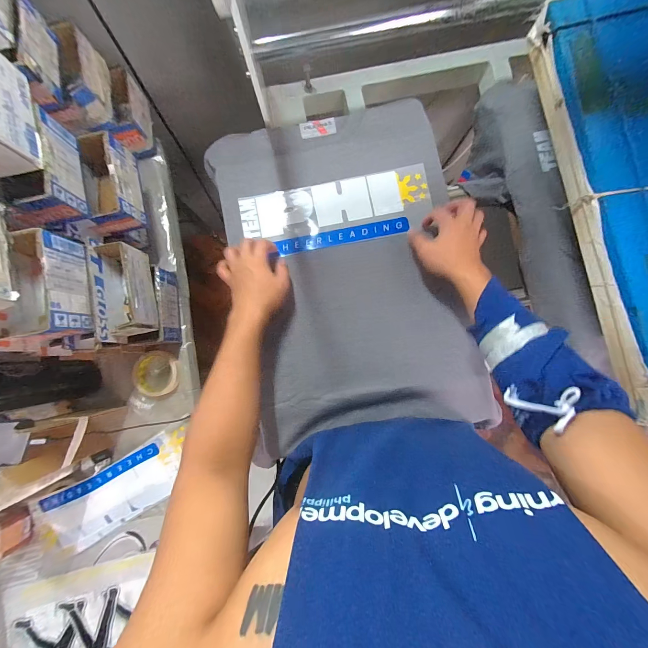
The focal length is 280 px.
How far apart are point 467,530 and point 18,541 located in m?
0.894

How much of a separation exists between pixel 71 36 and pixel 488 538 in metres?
0.932

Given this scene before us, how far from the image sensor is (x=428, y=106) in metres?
0.977

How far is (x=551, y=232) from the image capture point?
0.502m

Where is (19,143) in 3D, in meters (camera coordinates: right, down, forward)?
(-0.420, -0.249, 0.390)

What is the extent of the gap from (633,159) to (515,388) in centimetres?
35.4

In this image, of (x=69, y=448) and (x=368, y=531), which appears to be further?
(x=69, y=448)

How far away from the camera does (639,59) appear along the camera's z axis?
0.391m

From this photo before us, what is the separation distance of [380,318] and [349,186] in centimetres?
24.6

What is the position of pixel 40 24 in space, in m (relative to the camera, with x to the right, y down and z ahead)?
(-0.481, -0.509, 0.479)

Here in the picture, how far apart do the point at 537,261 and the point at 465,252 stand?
0.742 ft

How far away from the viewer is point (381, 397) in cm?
48.1

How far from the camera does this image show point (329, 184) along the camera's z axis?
0.510 m

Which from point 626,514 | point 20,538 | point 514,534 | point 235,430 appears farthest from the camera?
point 20,538

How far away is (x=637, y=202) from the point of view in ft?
1.213

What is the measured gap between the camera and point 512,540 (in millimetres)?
187

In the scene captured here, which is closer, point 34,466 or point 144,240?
point 34,466

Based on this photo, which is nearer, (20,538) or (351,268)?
(351,268)

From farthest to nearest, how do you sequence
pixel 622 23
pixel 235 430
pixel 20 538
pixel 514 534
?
pixel 20 538 > pixel 622 23 > pixel 235 430 > pixel 514 534

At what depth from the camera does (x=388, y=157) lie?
20.22 inches

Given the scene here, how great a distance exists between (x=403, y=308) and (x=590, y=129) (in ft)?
1.149

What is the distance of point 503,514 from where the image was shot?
8.03 inches

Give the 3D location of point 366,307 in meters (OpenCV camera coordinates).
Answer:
(0.074, -0.029, 0.489)
